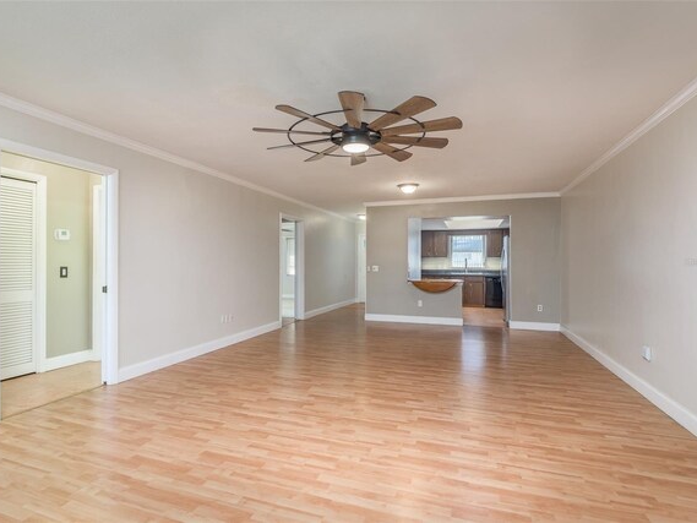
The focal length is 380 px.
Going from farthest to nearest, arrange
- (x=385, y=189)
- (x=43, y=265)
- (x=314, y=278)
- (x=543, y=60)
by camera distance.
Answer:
(x=314, y=278), (x=385, y=189), (x=43, y=265), (x=543, y=60)

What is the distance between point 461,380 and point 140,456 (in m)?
2.95

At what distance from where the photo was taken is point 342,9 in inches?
71.3

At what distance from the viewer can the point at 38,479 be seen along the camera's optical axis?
2086mm

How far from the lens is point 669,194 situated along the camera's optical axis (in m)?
3.14

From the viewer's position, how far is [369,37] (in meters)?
2.04

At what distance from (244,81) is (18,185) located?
126 inches

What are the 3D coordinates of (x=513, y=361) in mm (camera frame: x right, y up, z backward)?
(2022, -1233, -4734)

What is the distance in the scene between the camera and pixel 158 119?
3.23 meters

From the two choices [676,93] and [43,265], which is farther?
[43,265]

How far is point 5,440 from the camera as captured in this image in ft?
8.26

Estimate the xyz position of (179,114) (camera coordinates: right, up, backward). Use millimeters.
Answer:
(-1414, 1227, -3120)

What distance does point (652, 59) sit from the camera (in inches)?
92.1

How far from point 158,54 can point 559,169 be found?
4.92m

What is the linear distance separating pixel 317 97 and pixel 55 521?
2.88m

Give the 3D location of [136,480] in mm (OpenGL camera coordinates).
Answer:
(-1189, -1228, -2086)

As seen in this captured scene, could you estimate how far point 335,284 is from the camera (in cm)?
960

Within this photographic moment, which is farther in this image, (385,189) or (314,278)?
(314,278)

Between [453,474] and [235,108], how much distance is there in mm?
2969

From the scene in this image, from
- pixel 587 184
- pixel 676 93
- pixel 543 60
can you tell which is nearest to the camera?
pixel 543 60

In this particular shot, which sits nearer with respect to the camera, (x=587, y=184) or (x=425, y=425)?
(x=425, y=425)

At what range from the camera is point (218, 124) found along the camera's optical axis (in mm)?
3340

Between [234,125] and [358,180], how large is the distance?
2.62 metres
